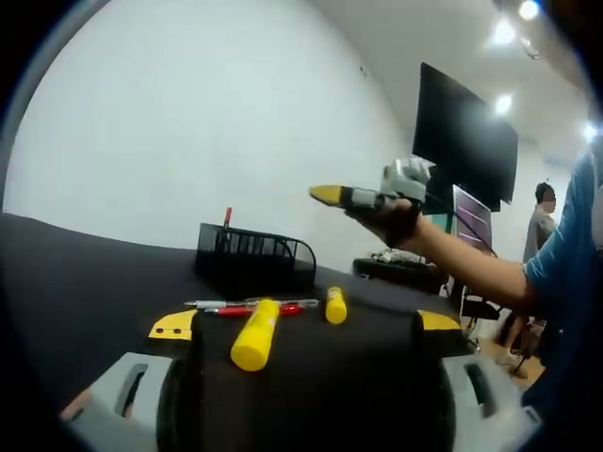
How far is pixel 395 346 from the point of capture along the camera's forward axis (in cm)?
19.0

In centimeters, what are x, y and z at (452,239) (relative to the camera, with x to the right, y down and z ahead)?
(23.5, 2.2, 25.3)

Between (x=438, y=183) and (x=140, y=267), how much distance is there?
55.26 inches

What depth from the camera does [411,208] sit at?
0.846ft

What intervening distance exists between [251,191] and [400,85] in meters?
1.860

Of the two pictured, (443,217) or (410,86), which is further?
(410,86)

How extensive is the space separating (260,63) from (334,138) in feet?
1.911

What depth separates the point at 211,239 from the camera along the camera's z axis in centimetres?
31.2

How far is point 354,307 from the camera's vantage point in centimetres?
33.0

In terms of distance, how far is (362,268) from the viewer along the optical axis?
1350 mm

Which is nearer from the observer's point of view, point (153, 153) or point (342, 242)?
point (153, 153)

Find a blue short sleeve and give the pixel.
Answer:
[565,255]

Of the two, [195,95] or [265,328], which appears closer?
[265,328]

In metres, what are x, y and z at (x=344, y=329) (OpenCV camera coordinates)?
(0.052, 0.136, 0.234)

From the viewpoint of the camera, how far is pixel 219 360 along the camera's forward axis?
123 mm

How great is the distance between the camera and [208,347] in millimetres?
135

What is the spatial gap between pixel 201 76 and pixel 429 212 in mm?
1351

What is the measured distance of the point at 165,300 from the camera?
187mm
